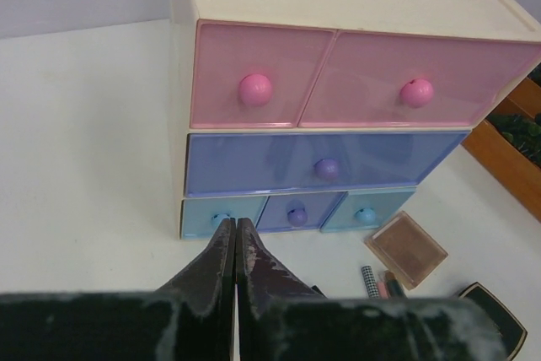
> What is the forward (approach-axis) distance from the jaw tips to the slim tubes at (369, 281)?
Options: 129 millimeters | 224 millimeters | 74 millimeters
74 millimeters
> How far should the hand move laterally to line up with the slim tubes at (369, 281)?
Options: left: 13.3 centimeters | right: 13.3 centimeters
right: 13.3 centimeters
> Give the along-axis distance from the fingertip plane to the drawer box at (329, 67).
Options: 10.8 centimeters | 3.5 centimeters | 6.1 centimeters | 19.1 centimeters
10.8 centimeters
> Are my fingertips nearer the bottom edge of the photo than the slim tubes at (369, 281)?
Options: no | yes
no
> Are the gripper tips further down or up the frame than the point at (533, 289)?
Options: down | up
up
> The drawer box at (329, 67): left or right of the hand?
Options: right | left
right
